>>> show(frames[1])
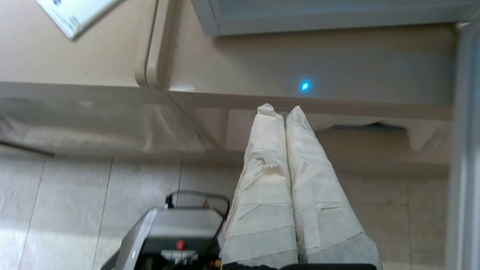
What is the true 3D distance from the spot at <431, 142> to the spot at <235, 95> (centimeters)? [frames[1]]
68.6cm.
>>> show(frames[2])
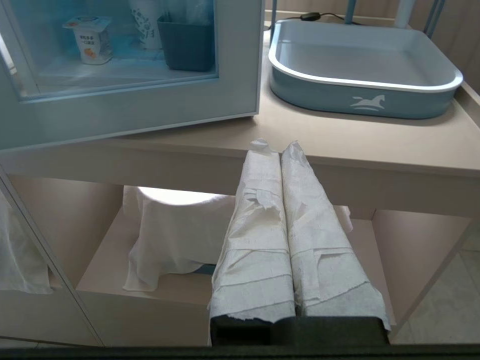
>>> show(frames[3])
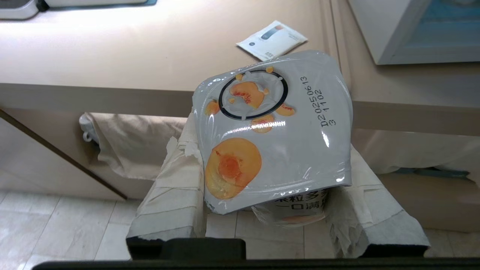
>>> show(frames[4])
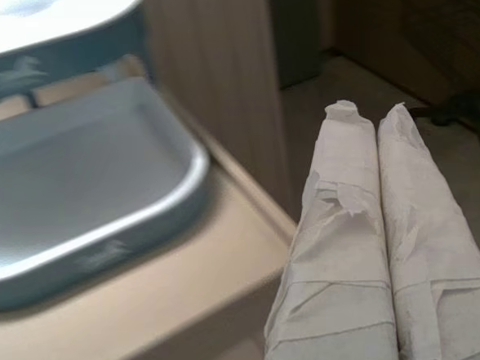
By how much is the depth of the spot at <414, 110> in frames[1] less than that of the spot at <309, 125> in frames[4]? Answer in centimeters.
198.5cm.
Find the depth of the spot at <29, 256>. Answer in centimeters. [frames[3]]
119.4cm.
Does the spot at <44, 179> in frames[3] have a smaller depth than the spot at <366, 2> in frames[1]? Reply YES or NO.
NO.
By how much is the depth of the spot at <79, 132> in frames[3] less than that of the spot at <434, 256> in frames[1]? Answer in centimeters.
20.4cm.
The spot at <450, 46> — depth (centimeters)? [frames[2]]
98.1cm.
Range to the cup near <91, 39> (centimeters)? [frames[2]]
52.2cm.
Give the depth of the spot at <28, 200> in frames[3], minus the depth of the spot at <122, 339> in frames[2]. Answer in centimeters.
30.4cm.
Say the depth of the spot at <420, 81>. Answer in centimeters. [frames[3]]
44.4cm.
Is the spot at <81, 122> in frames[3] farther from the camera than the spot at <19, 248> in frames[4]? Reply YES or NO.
YES.
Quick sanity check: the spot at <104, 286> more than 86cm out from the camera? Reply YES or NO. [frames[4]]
NO.
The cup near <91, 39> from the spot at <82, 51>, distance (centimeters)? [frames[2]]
2.8cm.
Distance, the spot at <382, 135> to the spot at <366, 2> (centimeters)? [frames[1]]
57.9cm.
